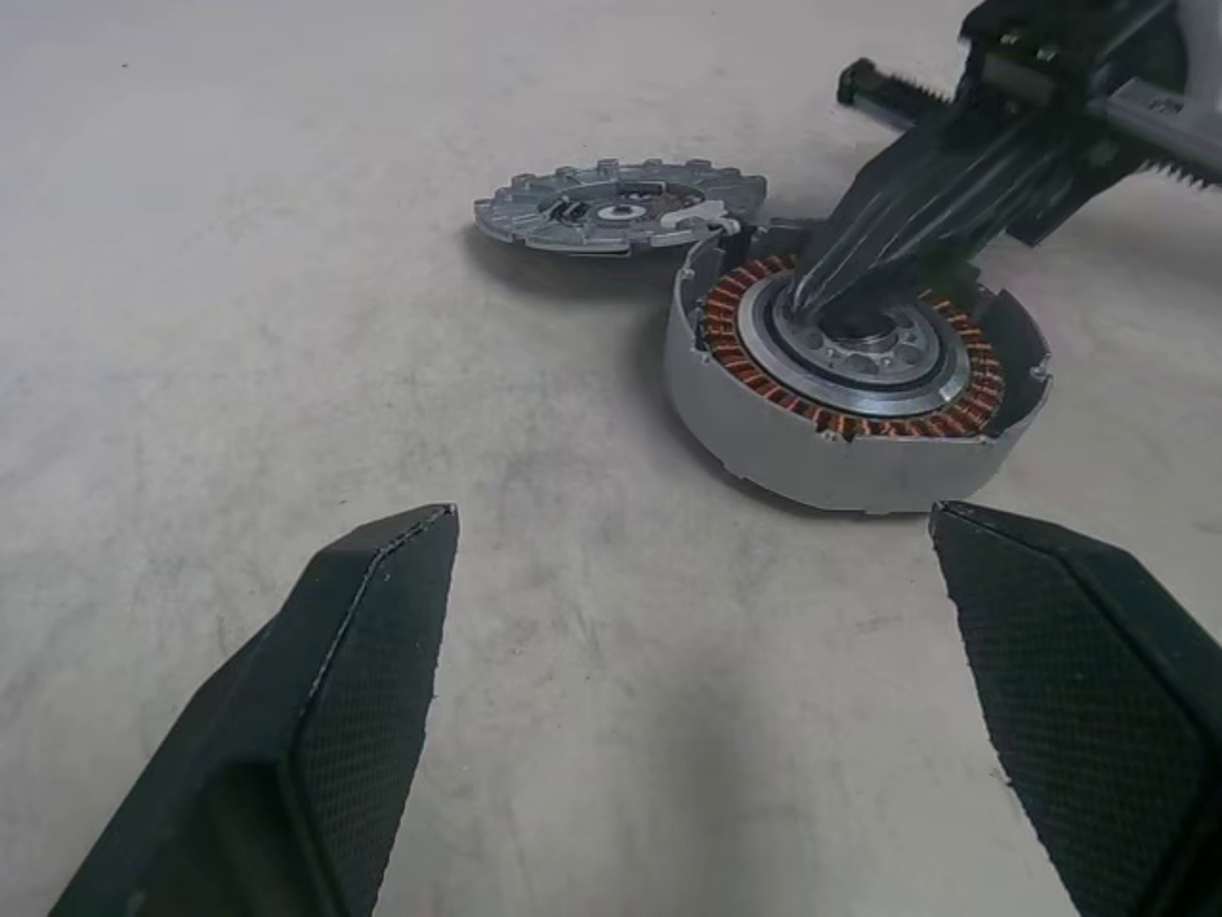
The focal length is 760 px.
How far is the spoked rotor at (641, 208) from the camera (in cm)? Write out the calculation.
Real span ~ 7.7 cm
Edge pixels: (474, 208), (760, 208)
Apparent span = 760 - 474 = 286 px
Distance from the camera = focal length * real span / apparent span = 760 * 7.7 / 286 = 20.5 cm
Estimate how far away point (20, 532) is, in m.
0.142
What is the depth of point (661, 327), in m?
0.195
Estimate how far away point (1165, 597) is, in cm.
6.8
